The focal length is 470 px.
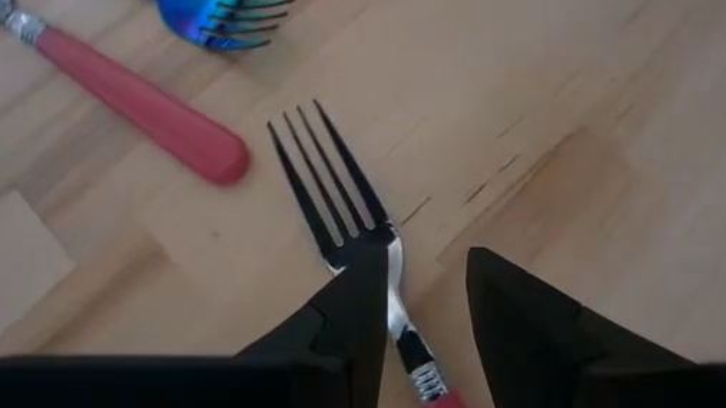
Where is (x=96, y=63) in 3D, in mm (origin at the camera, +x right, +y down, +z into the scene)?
(-101, -53, 180)

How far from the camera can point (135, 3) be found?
0.196m

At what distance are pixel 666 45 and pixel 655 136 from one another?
3.9cm

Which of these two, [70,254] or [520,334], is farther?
[70,254]

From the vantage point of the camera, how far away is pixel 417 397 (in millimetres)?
149

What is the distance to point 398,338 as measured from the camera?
0.150 meters

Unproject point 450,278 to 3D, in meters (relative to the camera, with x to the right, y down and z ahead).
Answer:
(0.030, 0.025, 0.157)

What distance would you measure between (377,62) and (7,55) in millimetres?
151

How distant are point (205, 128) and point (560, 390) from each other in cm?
14.9

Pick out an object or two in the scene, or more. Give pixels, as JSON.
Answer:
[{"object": "red-handled fork", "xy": [365, 241]}]

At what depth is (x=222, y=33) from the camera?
184mm

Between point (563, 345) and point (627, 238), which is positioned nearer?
point (563, 345)

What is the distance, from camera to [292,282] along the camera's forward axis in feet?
0.533

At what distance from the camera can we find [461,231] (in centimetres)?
16.1

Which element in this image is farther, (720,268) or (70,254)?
(70,254)

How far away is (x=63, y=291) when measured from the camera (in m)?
0.170

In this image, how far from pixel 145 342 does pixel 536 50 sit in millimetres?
177

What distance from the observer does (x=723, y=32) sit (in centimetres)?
16.9
